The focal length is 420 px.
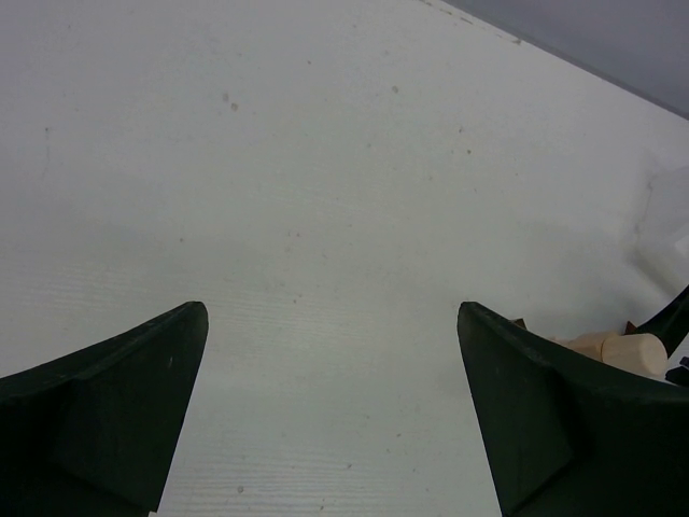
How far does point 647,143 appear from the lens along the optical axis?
63.6 cm

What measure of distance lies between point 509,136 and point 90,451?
0.528m

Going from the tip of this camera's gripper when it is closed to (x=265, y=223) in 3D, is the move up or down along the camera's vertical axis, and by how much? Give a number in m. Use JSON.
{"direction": "up", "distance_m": 0.057}

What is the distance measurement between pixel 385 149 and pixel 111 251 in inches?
10.54

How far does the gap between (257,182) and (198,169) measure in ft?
0.162

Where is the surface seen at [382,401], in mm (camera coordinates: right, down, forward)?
(27, 119, 358)

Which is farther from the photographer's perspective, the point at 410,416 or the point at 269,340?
the point at 410,416

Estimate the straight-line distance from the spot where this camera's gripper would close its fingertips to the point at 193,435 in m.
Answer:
0.204

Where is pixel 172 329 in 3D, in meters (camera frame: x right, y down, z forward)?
(-0.054, 0.020, 0.126)

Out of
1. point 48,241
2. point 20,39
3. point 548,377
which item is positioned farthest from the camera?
point 20,39

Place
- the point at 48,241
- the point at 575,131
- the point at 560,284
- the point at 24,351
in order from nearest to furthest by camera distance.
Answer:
the point at 24,351
the point at 48,241
the point at 560,284
the point at 575,131

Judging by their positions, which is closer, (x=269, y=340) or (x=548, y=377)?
(x=548, y=377)

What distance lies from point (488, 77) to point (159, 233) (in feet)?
1.419

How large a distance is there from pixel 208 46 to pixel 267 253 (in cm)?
20.0

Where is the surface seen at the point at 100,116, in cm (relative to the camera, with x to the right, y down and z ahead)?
(-19.7, -11.4, 32.6)

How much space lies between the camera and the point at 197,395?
302mm

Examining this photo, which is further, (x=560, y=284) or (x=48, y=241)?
(x=560, y=284)

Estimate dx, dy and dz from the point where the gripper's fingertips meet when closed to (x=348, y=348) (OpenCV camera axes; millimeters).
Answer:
(5, 49, 209)

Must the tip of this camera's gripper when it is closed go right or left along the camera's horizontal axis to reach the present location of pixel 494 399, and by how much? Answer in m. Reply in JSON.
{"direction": "right", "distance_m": 0.046}

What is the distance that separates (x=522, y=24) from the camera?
56.8cm

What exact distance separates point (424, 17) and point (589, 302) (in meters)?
0.395

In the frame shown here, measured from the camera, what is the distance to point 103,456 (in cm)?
9.2

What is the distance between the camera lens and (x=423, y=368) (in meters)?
0.382

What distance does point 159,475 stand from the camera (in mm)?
117

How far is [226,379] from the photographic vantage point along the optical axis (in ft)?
1.026

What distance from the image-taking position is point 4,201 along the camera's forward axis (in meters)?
0.285

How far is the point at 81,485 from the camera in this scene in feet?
0.280
